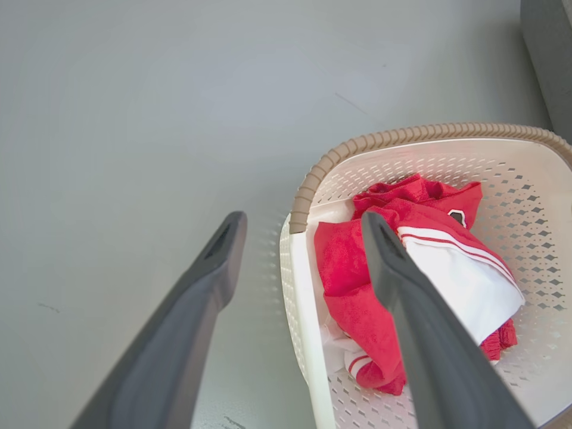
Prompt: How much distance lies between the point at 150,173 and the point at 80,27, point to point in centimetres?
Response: 16.5 centimetres

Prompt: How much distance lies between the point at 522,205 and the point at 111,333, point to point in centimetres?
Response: 39.5 centimetres

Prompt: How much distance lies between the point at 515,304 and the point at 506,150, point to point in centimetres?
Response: 13.5 centimetres

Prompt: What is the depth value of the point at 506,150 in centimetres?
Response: 24.4 centimetres

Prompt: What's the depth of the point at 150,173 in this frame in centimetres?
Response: 27.6 centimetres

